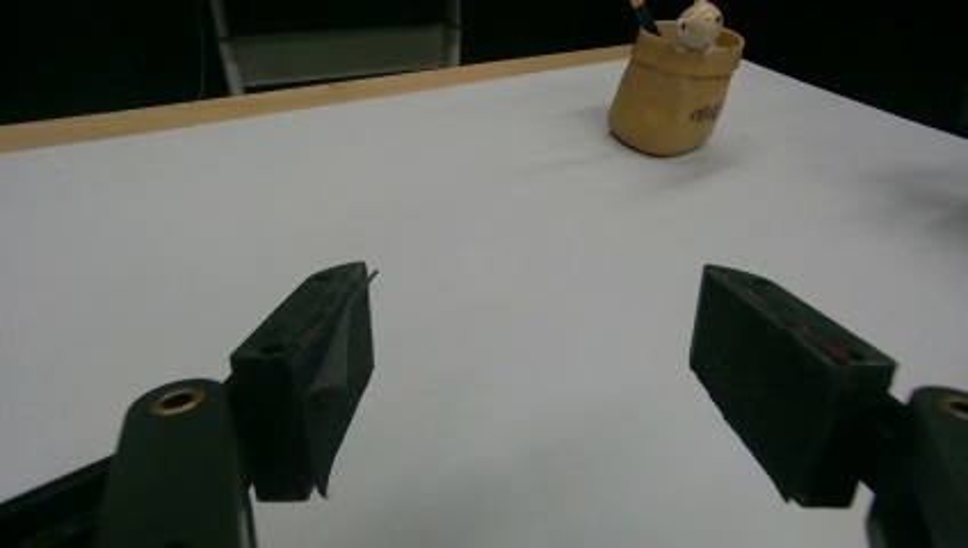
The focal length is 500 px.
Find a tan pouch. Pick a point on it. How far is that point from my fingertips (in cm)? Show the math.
Where the fingertips would meet: at (526, 307), depth ≈ 11.4 cm
Tan pouch: at (670, 97), depth ≈ 34.4 cm
Forward = object depth - fingertip depth = 34.4 - 11.4 = 23.0 cm
Right of the fingertips ≈ 12.0 cm
Down from the fingertips ≈ -13.1 cm
Straight-line distance = √(forward² + right² + down²) = √(23.0² + 12.0² + (-13.1)²) = 29.1 cm
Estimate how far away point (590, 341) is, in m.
0.225
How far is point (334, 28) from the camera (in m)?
1.576
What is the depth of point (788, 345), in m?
0.073
